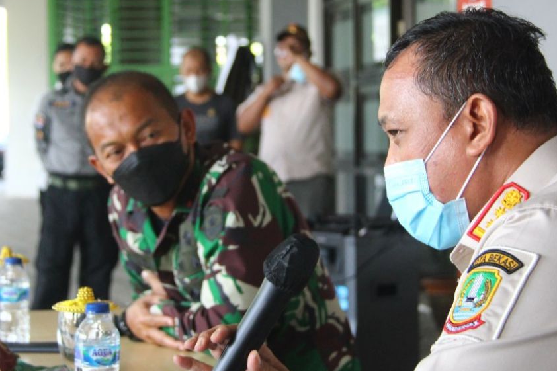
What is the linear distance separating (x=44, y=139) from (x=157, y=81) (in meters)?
3.08

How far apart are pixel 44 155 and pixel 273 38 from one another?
10.5ft

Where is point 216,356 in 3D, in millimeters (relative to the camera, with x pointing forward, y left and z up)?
(1538, 107, -296)

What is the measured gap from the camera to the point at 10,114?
13.3m

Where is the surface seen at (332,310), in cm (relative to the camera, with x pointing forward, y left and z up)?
(207, -13, -29)

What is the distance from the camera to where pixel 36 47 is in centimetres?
1295

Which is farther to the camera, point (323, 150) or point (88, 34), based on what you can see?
point (88, 34)

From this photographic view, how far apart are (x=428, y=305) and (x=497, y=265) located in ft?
15.9

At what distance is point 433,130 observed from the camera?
48.5 inches

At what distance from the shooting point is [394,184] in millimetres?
1372

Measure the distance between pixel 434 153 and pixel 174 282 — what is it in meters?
1.12

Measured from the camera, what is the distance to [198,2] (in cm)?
1257

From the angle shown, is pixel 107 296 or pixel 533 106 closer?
pixel 533 106

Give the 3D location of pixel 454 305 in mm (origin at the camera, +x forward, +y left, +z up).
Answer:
(1052, -207, -141)

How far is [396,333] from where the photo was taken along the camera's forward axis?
4088mm

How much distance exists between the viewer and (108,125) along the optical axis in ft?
7.00

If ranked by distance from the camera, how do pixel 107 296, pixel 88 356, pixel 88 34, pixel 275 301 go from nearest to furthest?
pixel 275 301
pixel 88 356
pixel 107 296
pixel 88 34

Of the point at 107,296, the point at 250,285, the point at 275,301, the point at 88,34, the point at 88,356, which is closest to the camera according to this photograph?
the point at 275,301

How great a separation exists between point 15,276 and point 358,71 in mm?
5395

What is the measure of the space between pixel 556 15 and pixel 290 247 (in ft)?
7.04

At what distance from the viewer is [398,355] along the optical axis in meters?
4.03

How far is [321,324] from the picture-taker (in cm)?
201

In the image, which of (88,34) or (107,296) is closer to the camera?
(107,296)
